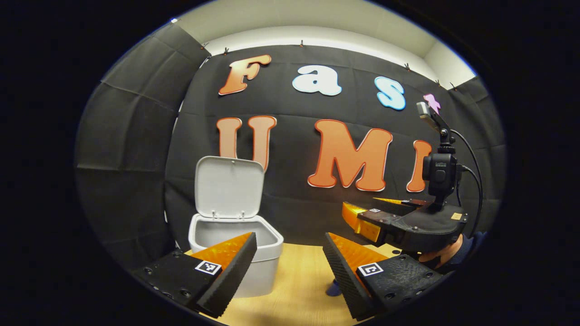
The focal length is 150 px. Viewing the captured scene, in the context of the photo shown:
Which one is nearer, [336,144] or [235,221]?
[235,221]

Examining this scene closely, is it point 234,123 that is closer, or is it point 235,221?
point 235,221

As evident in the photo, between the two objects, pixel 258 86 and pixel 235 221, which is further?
pixel 258 86

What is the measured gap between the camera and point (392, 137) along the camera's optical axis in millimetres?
562

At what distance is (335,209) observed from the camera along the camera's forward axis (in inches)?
24.74

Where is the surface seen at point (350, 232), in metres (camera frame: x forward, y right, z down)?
(0.636, 0.316, 0.391)

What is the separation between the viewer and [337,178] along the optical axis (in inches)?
24.00

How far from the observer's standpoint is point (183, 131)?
64.3 cm

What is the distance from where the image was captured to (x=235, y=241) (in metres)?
0.115

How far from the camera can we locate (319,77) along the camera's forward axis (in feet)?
2.010

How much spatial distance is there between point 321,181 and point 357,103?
466mm

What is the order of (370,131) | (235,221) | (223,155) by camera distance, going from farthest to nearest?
(223,155) > (370,131) > (235,221)

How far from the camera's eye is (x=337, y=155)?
0.599m

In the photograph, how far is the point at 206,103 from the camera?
26.95 inches

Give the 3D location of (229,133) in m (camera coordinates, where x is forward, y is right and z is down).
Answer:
(0.658, -0.293, -0.185)

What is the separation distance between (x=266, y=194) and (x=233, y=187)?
10.35 inches

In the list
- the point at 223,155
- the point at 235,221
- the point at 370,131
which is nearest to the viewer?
the point at 235,221

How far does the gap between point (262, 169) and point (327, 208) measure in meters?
0.384

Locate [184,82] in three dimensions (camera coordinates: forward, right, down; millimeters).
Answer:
(589, -672, -611)

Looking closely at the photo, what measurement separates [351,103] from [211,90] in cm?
80.1

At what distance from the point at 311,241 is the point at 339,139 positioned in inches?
23.44

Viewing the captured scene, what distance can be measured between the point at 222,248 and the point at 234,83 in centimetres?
89.9

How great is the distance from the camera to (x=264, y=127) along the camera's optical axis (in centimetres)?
60.4
